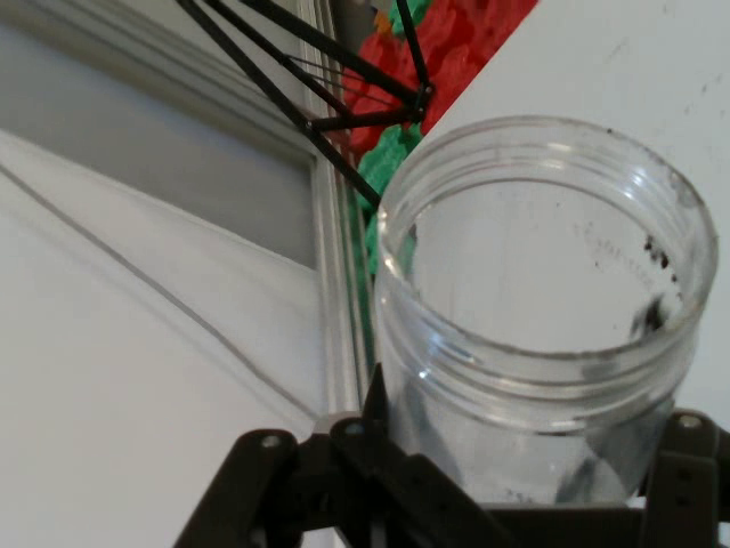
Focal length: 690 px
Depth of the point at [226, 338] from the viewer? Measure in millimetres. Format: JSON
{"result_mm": 807}
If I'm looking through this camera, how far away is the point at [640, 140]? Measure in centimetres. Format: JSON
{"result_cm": 55.7}
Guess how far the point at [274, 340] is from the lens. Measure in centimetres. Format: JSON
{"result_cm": 85.6}
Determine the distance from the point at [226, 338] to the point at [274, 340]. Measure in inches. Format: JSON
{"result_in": 2.7}
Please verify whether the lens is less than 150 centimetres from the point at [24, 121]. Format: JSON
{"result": true}
